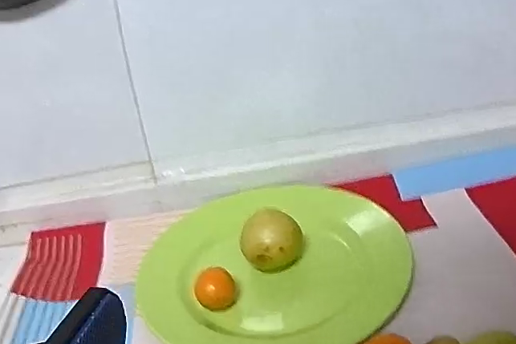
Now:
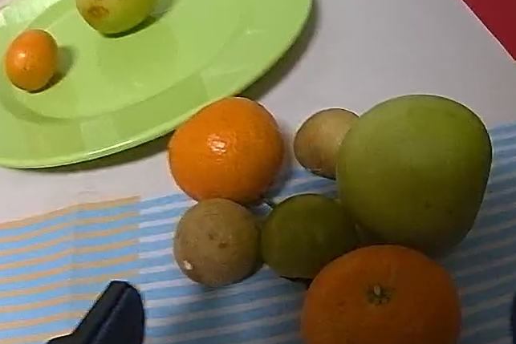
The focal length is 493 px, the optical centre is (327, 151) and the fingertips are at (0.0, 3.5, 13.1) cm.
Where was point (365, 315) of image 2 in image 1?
out of view
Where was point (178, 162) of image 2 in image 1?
out of view
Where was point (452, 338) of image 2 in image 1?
out of view
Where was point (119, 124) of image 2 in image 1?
[300, 343]
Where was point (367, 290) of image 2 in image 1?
out of view
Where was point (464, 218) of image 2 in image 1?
out of view
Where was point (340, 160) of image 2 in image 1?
out of view
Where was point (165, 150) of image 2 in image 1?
out of view
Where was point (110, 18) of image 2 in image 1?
[271, 263]
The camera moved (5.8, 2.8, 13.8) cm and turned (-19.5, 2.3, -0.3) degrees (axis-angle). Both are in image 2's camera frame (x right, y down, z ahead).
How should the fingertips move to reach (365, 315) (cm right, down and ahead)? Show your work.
Match in image 1: out of view, so can't triangulate
Estimated depth ≈ 11.3 cm
Right of the camera = (x − centre x) × depth ÷ focal length = (365 − 327) × 11.3 ÷ 493 = 0.9 cm
Down from the camera = (y − centre y) × depth ÷ focal length = (315 − 151) × 11.3 ÷ 493 = 3.8 cm
From the fingertips = (right, down, depth) − fingertips = (0.9, 3.8, 11.3) − (0.0, 3.5, 13.1) = (0.9, 0.3, -1.8) cm
Is that point where the fingertips would close? yes
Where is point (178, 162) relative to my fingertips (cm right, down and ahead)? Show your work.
Match in image 1: out of view, so can't triangulate
Estimated depth ≈ 15.7 cm
Right of the camera ≈ -4.9 cm
Down from the camera ≈ 0.3 cm
From the fingertips = (right, down, depth) − fingertips = (-4.9, 0.3, 15.7) − (0.0, 3.5, 13.1) = (-4.9, -3.2, 2.6) cm
Is that point where the fingertips would close? no
